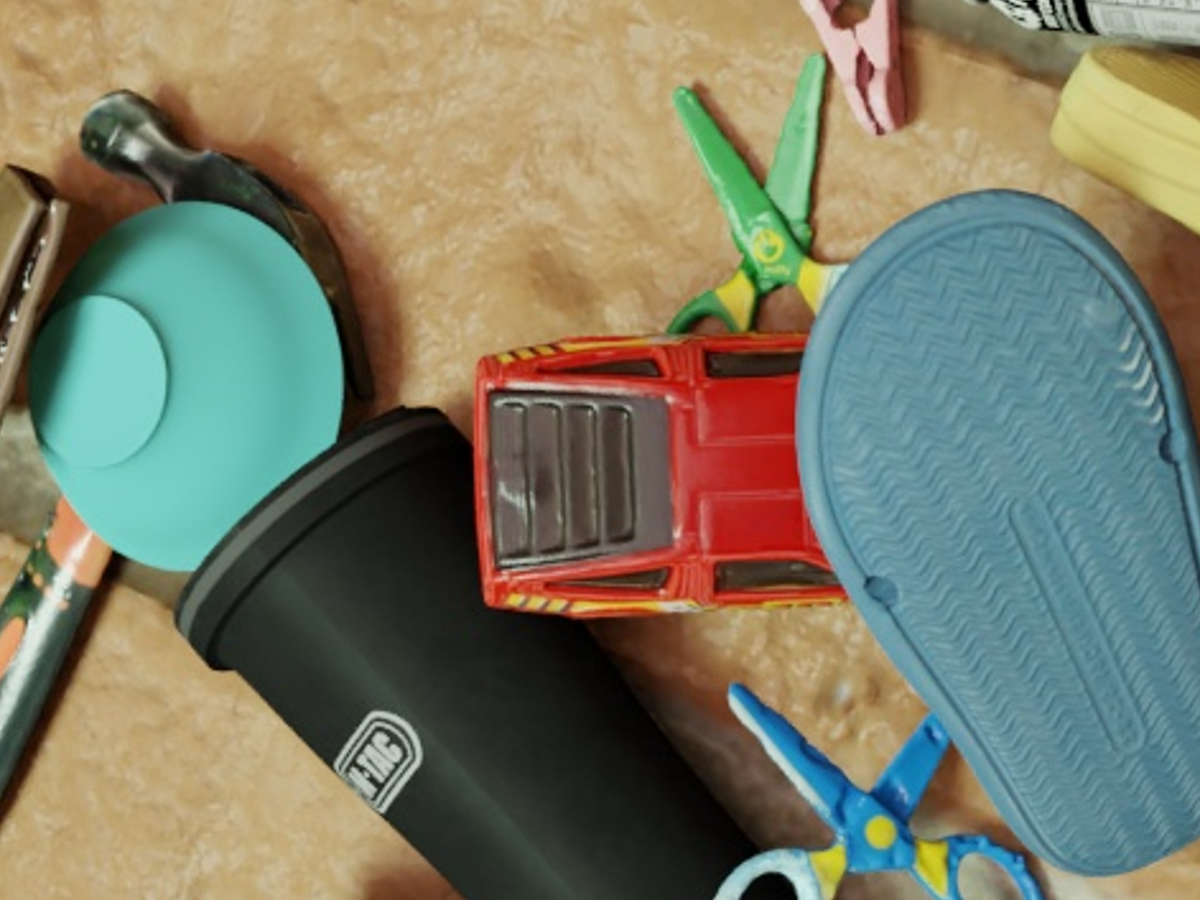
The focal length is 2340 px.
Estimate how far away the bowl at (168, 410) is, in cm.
75.0
